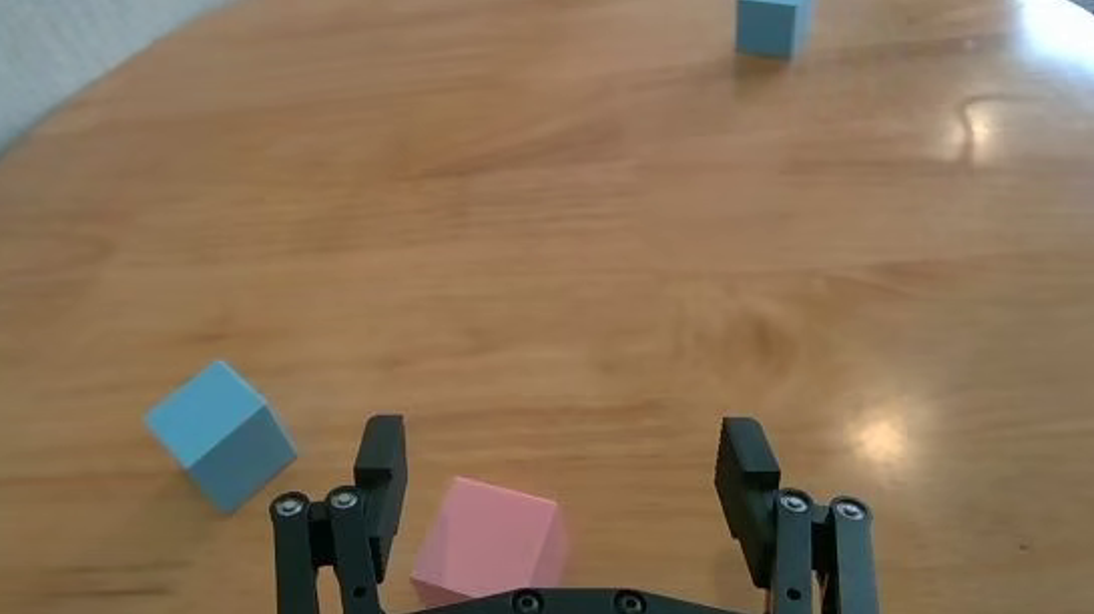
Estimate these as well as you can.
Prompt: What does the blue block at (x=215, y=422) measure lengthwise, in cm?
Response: Probably 4.2 centimeters.

